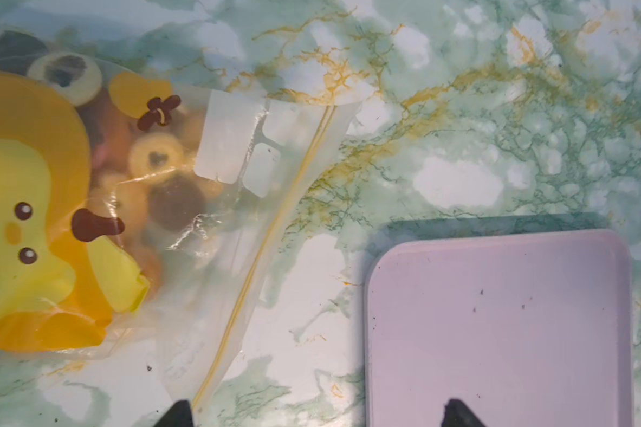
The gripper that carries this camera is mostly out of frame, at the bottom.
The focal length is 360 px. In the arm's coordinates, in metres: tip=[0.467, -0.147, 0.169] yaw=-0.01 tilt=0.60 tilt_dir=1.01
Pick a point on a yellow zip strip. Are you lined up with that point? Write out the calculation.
Yellow zip strip: at (249, 279)
Going straight down, the gripper lands at: (232, 303)
Error right in the image ≈ 0.011 m
Error up in the image ≈ 0.014 m
Image right, in the arm's axes = (cos(yaw), sin(yaw)) = (cos(-0.01), sin(-0.01)) = (1.000, -0.010)
Image up, in the arm's axes = (-sin(yaw), cos(yaw)) = (0.010, 1.000)
Move = error right * image right + error up * image up = 0.011 * (1.000, -0.010) + 0.014 * (0.010, 1.000) = (0.011, 0.014) m
Target = tip + move = (0.467, -0.147) + (0.011, 0.014) = (0.478, -0.133) m
Distance to move = sqrt(0.011^2 + 0.014^2) = 0.018 m
Lined up (within 0.02 m)? 0.018 < 0.02, so yes
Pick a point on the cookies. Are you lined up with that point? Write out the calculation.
Cookies: at (163, 155)
Going straight down, the gripper lands at: (232, 303)
Error right in the image ≈ -0.042 m
Error up in the image ≈ 0.083 m
Image right, in the arm's axes = (cos(yaw), sin(yaw)) = (cos(-0.01), sin(-0.01)) = (1.000, -0.010)
Image up, in the arm's axes = (-sin(yaw), cos(yaw)) = (0.010, 1.000)
Move = error right * image right + error up * image up = -0.042 * (1.000, -0.010) + 0.083 * (0.010, 1.000) = (-0.041, 0.083) m
Target = tip + move = (0.467, -0.147) + (-0.041, 0.083) = (0.426, -0.064) m
Distance to move = sqrt((-0.041)^2 + 0.083^2) = 0.093 m
Lined up (within 0.02 m)? 0.093 >= 0.02, so no
